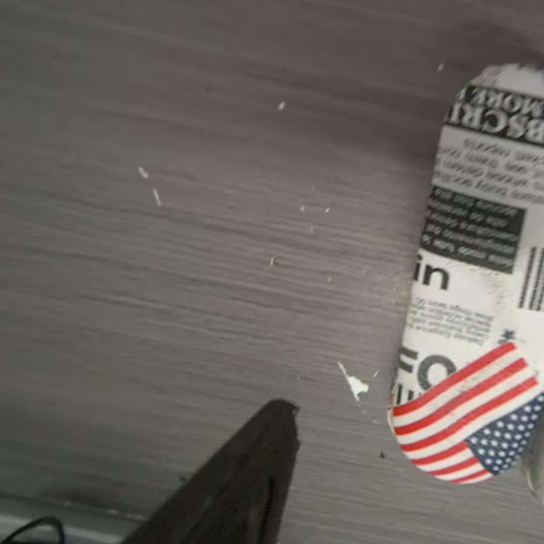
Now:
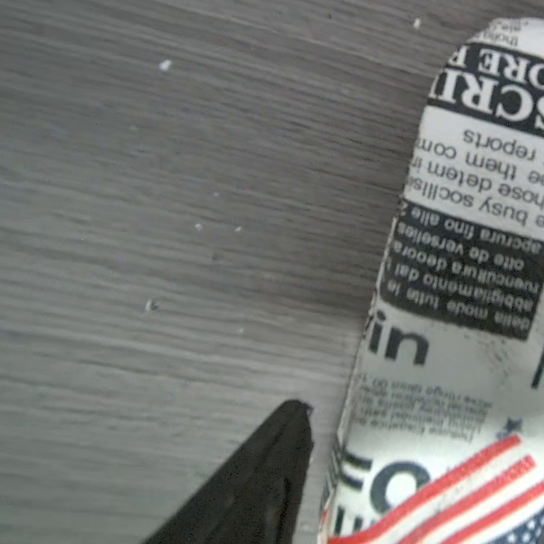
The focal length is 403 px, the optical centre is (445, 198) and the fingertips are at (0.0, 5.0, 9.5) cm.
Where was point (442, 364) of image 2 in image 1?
[458, 289]
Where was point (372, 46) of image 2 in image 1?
[411, 85]
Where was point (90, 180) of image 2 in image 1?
[237, 180]
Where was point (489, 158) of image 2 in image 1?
[480, 156]
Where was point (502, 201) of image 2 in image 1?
[489, 183]
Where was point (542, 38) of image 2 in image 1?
[513, 78]
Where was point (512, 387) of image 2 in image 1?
[506, 306]
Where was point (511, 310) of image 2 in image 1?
[500, 253]
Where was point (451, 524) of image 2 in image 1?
[472, 402]
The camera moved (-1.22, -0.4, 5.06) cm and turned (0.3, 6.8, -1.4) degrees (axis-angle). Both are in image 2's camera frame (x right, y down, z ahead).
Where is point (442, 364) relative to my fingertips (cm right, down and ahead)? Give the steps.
Same point in image 1: (458, 289)
Lens distortion: small
Corrected for the turn = (458, 289) rotated by (-0.3, -6.8, 1.4) degrees = (408, 291)
Parallax in y = 291 - 364 = -73 px
Pixels from centre = 291 - 198 = 93 px
Depth = (focal length · move down - pixels from centre · move ahead) / parallax = (403 · (-0.4) - 93 · 5.06) / (-73) = (-161.2 - 470.58) / (-73) = -631.78 / (-73) = 8.7 cm
Right of the camera ≈ -0.1 cm
Down from the camera ≈ 3.3 cm
Offset = (right, down, depth) - fingertips = (-0.1, 3.3, 8.7) - (0.0, 5.0, 9.5) = (-0.1, -1.7, -0.8) cm
Between the fingers? no
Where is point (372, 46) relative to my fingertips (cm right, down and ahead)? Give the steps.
Same point in image 1: (411, 85)
Lens distortion: small
Corrected for the turn = (411, 85) rotated by (-0.3, -6.8, 1.4) degrees = (365, 84)
Parallax in y = 84 - 46 = 38 px
Pixels from centre = 84 - 198 = -114 px
Depth = (focal length · move down - pixels from centre · move ahead) / parallax = (403 · (-0.4) - (-114) · 5.06) / 38 = (-161.2 - (-576.84)) / 38 = 415.64 / 38 = 10.9 cm
Right of the camera ≈ -2.0 cm
Down from the camera ≈ -3.9 cm
Offset = (right, down, depth) - fingertips = (-2.0, -3.9, 10.9) - (0.0, 5.0, 9.5) = (-2.0, -8.9, 1.4) cm
Between the fingers? no
